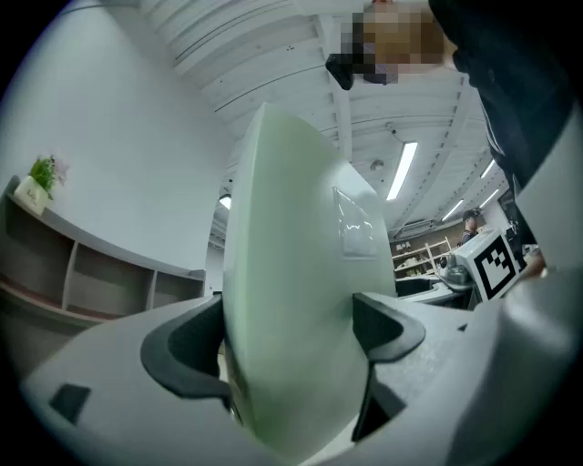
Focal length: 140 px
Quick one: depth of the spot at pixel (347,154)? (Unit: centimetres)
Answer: 159.5 cm
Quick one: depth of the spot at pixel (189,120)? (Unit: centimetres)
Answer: 75.9 cm
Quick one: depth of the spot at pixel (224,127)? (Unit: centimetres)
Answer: 124.6 cm
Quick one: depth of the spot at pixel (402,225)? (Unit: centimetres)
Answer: 412.9 cm
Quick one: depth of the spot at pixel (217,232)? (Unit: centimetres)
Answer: 374.1 cm
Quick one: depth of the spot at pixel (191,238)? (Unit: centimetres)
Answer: 72.5 cm
